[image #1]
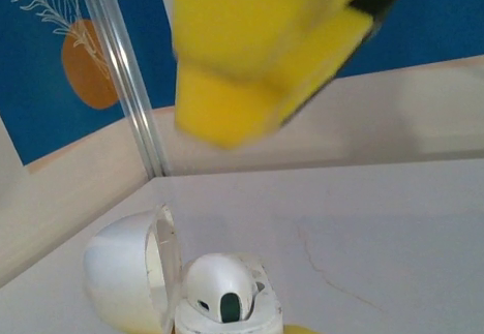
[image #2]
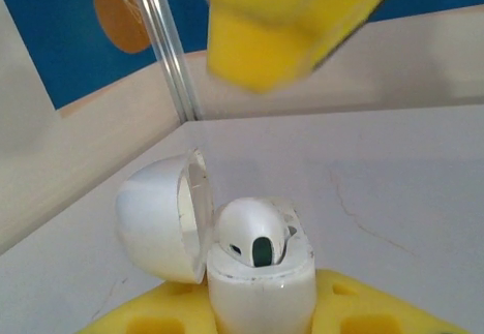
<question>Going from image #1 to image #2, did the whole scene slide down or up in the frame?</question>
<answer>Up.</answer>
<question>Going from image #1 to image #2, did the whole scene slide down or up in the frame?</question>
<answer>Up.</answer>
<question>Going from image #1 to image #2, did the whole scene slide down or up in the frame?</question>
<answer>Up.</answer>
